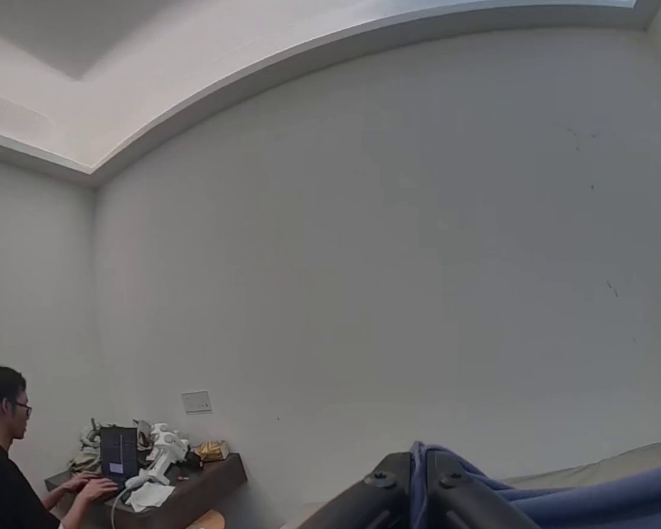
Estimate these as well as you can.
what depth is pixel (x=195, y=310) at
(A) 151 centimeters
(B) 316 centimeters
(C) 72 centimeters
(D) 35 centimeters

A

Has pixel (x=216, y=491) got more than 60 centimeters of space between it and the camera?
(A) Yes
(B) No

A

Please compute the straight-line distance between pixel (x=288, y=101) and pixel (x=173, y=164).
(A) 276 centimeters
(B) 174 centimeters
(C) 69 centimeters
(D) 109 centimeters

C

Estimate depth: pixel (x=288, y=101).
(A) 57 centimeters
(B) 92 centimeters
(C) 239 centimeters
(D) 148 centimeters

D

